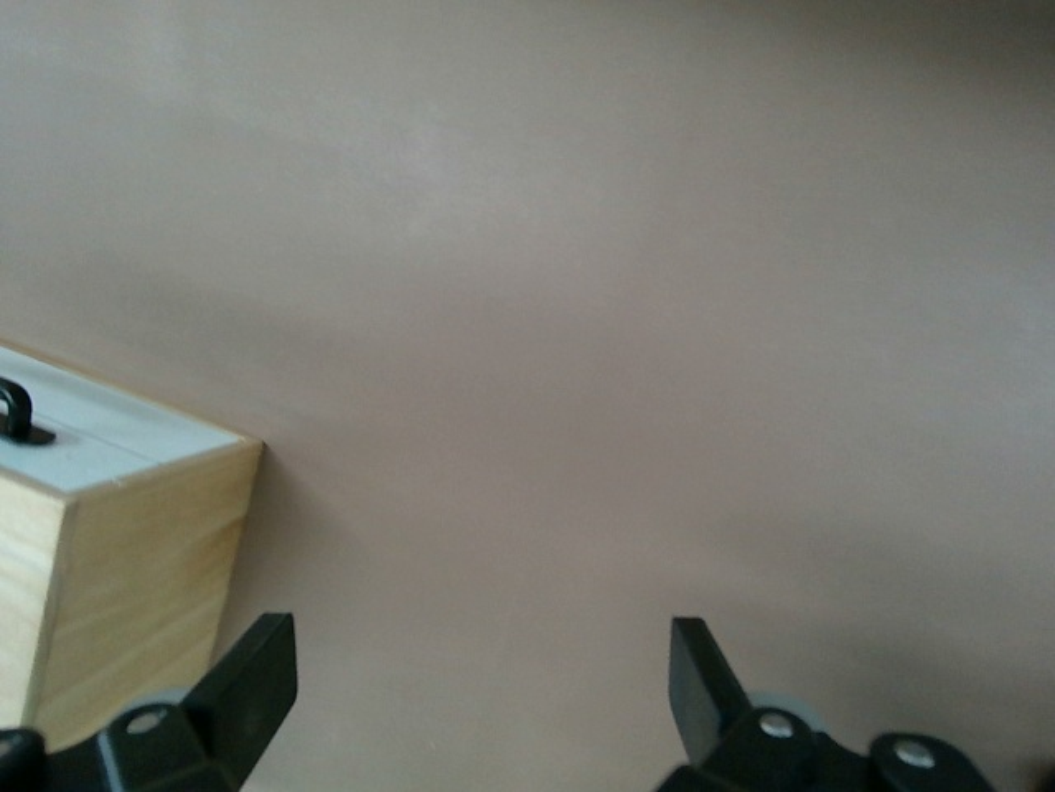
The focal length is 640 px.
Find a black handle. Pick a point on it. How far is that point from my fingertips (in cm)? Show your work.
Where the fingertips would meet: pixel (489, 631), depth ≈ 16.4 cm
Black handle: pixel (17, 429), depth ≈ 43.6 cm
Ahead = object depth - fingertip depth = 43.6 - 16.4 = 27.2 cm
Right of the fingertips ≈ -34.4 cm
Down from the fingertips ≈ -3.8 cm
Total distance = sqrt(ahead^2 + right^2 + down^2) = sqrt(27.2^2 + (-34.4)^2 + (-3.8)^2) = 44.0 cm
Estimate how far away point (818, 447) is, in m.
0.496
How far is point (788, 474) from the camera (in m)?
0.503
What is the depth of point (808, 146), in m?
0.469
